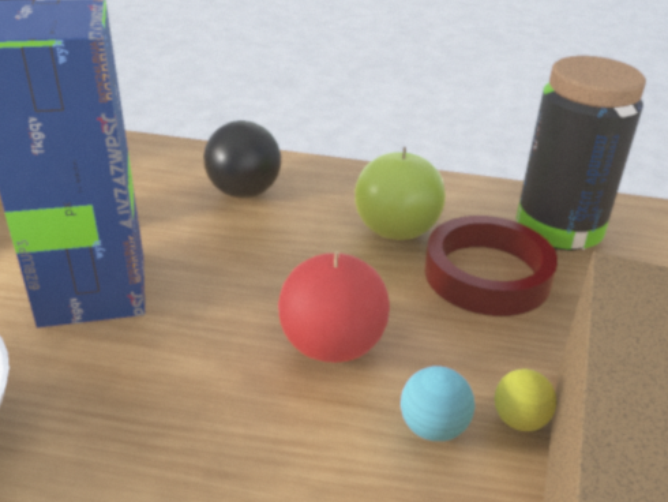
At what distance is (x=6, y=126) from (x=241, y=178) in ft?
0.715

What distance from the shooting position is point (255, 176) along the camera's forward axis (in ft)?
1.972

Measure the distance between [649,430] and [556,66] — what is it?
0.317 metres

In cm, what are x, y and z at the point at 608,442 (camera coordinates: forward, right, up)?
(29.9, 11.6, -8.1)

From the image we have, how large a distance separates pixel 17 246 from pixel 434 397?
0.271 meters

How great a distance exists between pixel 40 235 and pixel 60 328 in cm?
7.4

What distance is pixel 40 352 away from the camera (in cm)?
47.3

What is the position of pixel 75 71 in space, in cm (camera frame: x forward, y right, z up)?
(40.0, -14.1, 9.8)

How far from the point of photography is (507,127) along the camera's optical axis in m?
2.605

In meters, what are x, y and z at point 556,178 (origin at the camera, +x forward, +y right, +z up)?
(0.551, 0.172, 0.056)

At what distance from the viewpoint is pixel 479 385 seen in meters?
0.460

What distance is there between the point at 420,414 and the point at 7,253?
0.350 metres

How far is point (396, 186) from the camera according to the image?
0.549 meters

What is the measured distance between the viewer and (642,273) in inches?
15.69

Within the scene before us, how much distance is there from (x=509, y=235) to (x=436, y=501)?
0.825ft

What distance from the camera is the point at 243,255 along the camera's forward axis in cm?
56.7

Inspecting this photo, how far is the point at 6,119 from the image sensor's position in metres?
0.406

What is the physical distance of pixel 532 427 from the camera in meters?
0.414
